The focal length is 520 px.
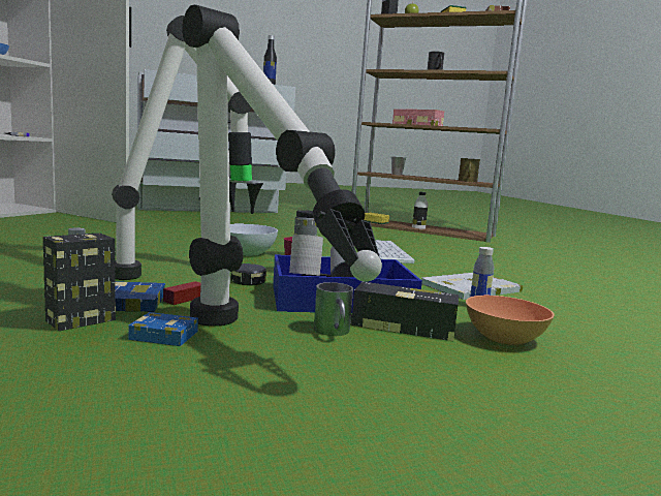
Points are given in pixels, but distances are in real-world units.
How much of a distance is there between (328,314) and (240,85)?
427 mm

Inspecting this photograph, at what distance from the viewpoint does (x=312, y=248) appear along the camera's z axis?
111.5 cm

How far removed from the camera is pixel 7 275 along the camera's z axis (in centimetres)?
117.7

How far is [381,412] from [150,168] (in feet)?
5.809

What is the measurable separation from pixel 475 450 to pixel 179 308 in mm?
645

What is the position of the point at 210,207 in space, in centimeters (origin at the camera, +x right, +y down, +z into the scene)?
(-21.5, -7.3, 93.4)

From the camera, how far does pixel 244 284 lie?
4.060ft

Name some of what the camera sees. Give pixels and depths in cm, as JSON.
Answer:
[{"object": "block", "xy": [182, 292], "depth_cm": 106.8}, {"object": "ball", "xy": [367, 266], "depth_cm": 68.9}, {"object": "bowl", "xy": [254, 241], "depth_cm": 150.3}, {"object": "bottle", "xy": [482, 273], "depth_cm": 116.9}]

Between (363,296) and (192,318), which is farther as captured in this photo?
(363,296)

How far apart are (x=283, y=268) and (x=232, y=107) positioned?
40.2 centimetres

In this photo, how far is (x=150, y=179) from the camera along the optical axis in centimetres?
217.1

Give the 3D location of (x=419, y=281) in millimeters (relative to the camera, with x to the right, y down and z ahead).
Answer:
(187, 70, 1098)

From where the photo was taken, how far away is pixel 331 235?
0.725 m

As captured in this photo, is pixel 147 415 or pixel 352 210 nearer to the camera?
pixel 147 415

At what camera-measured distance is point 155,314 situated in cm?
91.7

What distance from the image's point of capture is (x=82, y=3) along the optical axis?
1.865 meters

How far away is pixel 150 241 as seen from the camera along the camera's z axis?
5.457 ft

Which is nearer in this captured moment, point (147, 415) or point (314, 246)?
point (147, 415)
